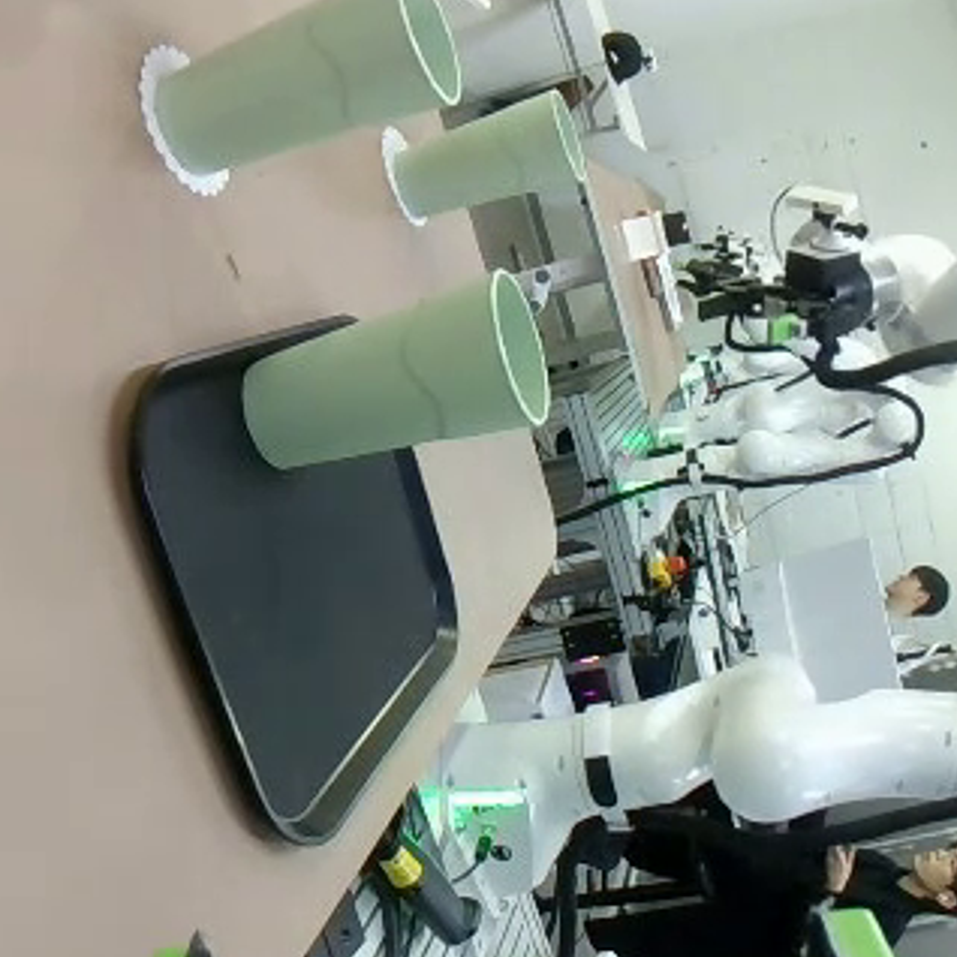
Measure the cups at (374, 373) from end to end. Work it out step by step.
Actual size ≈ 17.2 cm
Edges: (244, 393), (544, 347)
Apparent size = √((544 − 244)² + (393 − 347)²) = 304 px
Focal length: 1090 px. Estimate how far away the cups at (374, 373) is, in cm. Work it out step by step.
Distance = focal length × actual size / apparent size = 1090 × 17.2 / 304 = 61.7 cm
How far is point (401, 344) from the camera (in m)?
0.558
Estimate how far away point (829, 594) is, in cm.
261.1
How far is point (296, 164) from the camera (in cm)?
72.9
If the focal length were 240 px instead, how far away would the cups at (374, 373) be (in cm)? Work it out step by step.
Distance = focal length × actual size / apparent size = 240 × 17.2 / 304 = 13.6 cm
